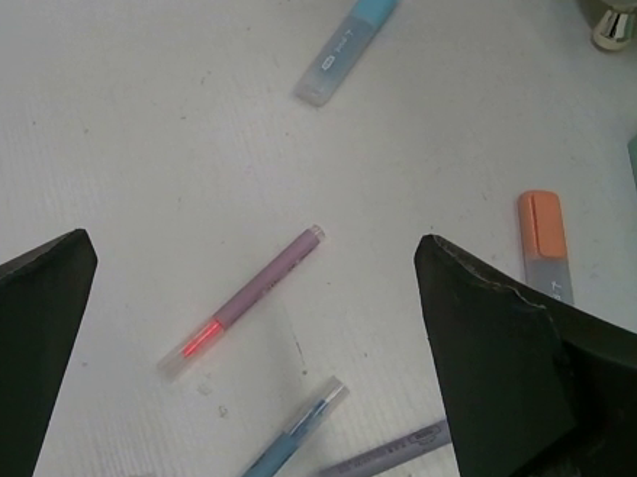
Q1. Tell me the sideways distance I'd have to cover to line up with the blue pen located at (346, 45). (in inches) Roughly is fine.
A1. right: 2 inches

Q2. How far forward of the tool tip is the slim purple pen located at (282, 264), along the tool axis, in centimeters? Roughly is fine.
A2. about 9 centimeters

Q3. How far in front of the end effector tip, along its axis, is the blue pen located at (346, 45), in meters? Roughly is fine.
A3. about 0.24 meters

